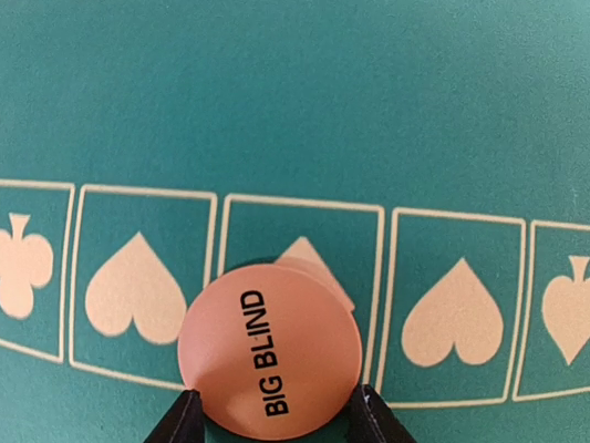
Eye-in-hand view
Distance of the spot at [493, 167] from the lens in millimeters? 102 mm
Work out how far the spot at [213, 356] is from the camera's viewpoint. [millimeters] 90 mm
Tell me how far into the scene the spot at [338, 171] sits, measured from the camera. [millimeters] 102 mm
